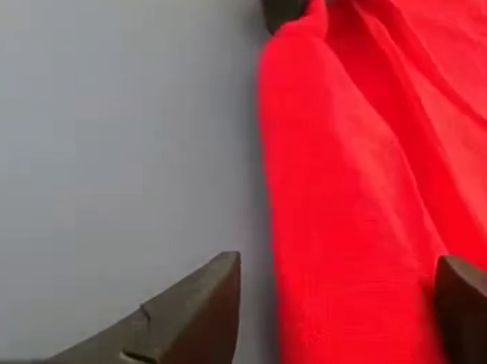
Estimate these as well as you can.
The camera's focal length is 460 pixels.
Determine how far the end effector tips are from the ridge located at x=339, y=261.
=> Roughly 0.004 m.
